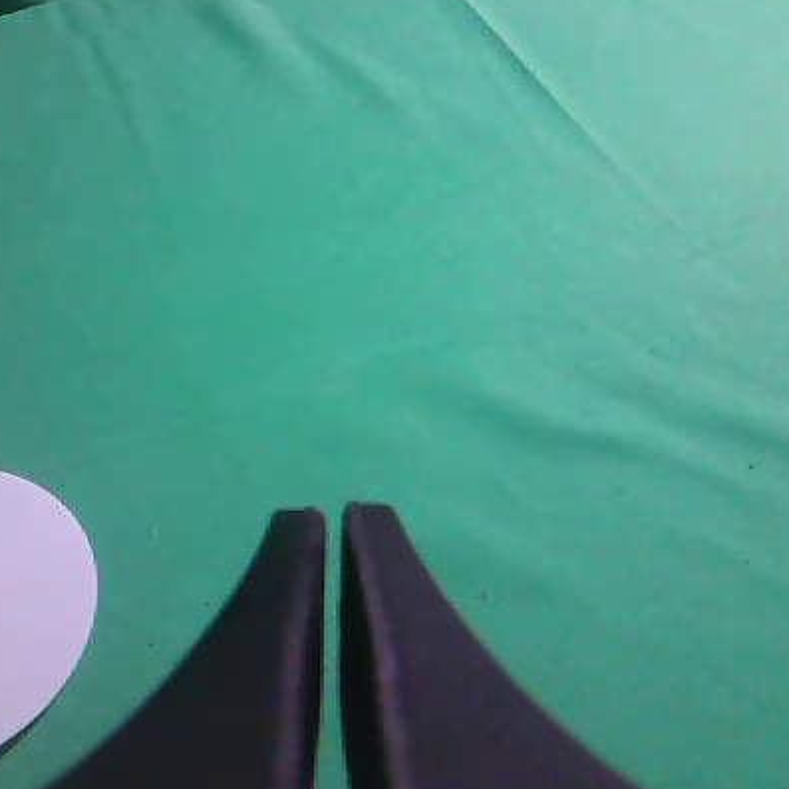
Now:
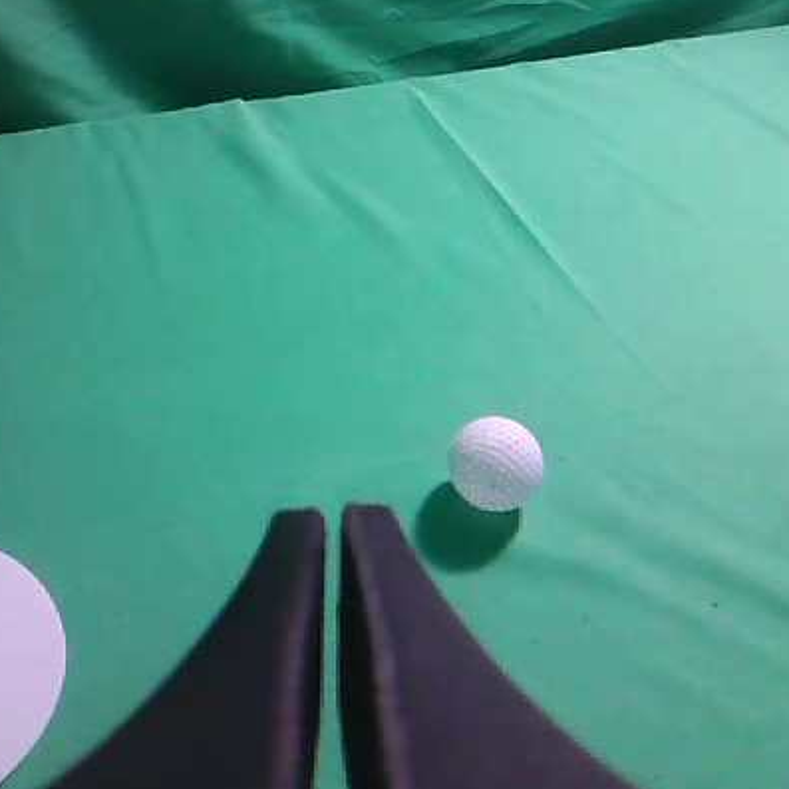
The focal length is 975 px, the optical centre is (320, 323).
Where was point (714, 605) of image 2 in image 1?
[749, 466]
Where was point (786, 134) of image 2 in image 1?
out of view
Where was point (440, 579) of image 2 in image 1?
[465, 465]
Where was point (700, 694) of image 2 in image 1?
[737, 559]
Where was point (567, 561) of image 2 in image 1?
[595, 434]
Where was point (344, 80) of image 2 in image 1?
out of view
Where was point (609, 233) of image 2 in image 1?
[622, 74]
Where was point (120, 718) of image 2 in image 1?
[156, 632]
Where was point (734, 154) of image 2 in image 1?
out of view
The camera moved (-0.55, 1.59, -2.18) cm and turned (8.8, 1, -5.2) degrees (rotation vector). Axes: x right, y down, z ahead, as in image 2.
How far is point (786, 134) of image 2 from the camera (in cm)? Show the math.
Match in image 1: out of view, so can't triangulate
Estimated depth ~ 68.4 cm
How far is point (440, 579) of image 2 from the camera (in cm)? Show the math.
Match in image 1: (465, 465)
Lens distortion: small
Without the rotation = (465, 465) rotated by (-8.8, -1, 5.2) degrees = (432, 634)
Shift in y = 634 - 579 = 55 px
Pixels from centre = 634 - 323 = 311 px
Depth = (focal length * move down - pixels from centre * move ahead) / shift = (975 * 1.59 - 311 * (-2.18)) / 55 = (1550.25 - (-677.98)) / 55 = 2228.23 / 55 = 40.5 cm
